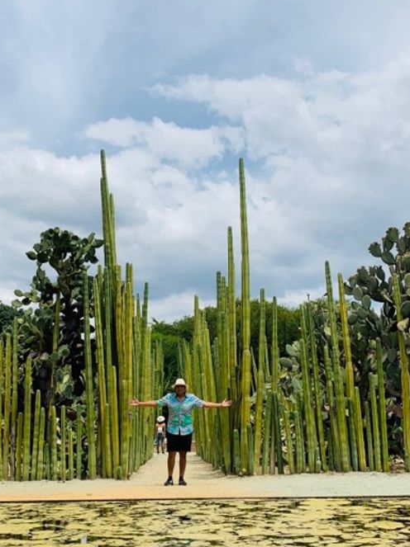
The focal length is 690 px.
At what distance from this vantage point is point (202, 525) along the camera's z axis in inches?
119

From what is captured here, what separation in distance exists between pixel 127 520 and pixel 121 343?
225 cm

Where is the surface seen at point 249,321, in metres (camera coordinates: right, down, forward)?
(0.35, 0.39, 5.59)

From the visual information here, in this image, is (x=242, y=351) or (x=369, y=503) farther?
(x=242, y=351)

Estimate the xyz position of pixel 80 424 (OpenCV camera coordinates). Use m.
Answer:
(-0.98, 1.20, 5.36)

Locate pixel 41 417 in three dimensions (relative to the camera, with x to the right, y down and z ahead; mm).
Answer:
(-1254, 1107, 5205)

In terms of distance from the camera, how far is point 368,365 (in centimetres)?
627

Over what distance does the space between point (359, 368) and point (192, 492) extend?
2616 mm

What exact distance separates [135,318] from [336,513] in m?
3.01

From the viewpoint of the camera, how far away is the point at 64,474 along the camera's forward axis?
17.1 ft

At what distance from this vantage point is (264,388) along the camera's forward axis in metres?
5.79

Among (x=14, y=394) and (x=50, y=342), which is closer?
(x=14, y=394)

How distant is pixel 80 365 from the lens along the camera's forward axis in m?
6.40

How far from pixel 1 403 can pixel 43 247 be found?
68.9 inches

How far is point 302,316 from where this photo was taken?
5.95 metres

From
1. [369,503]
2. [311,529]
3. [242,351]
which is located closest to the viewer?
[311,529]

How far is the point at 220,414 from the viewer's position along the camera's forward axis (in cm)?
618

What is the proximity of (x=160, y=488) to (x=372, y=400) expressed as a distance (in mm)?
1927

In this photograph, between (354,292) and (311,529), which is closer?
(311,529)

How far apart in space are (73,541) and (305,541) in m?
0.91

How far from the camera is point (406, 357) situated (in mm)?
5568

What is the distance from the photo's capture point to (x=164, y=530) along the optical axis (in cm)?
292

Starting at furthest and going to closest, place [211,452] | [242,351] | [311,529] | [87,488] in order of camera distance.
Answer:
[211,452] → [242,351] → [87,488] → [311,529]
